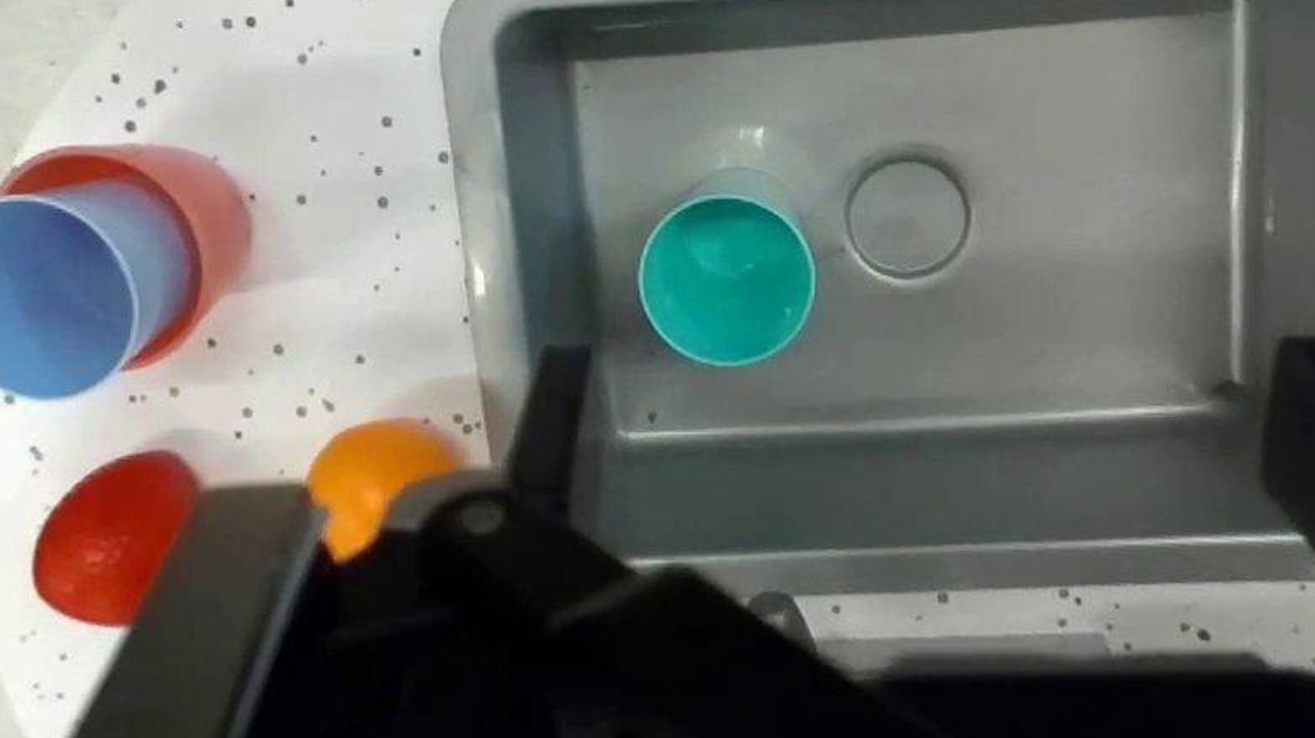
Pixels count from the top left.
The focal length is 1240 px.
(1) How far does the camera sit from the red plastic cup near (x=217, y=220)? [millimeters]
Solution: ~322 millimeters
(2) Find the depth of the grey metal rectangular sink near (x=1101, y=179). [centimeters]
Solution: ~38.9 centimeters
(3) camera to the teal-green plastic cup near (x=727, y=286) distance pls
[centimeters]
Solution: ~34.7 centimeters
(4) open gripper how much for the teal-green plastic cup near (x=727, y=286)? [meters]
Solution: ~0.049 meters
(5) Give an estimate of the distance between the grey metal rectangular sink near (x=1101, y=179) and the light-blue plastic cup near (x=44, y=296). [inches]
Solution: ~11.7 inches
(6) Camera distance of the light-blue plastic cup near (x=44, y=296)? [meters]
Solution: ~0.294 meters
